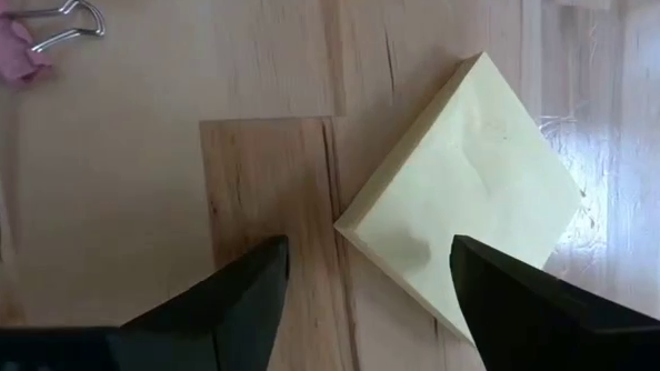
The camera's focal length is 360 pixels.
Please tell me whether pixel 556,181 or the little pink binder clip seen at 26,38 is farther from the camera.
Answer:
pixel 556,181
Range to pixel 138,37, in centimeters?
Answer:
8.5 centimeters
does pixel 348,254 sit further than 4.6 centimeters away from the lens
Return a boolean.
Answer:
true
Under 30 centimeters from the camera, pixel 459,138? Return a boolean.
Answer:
true
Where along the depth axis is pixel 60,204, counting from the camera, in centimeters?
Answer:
8.2 centimeters
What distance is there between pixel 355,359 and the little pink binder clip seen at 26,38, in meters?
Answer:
0.121 meters
